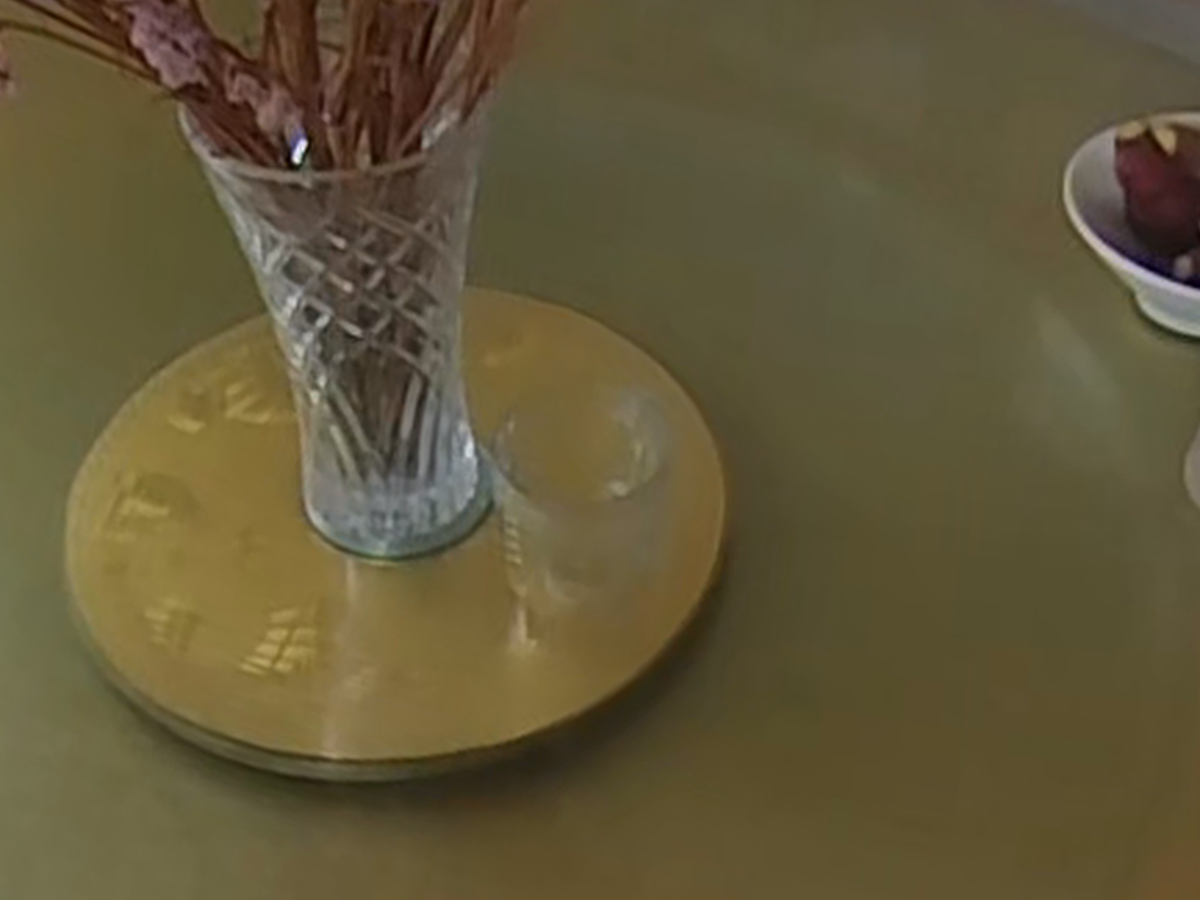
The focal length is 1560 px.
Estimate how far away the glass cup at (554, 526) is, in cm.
74.4
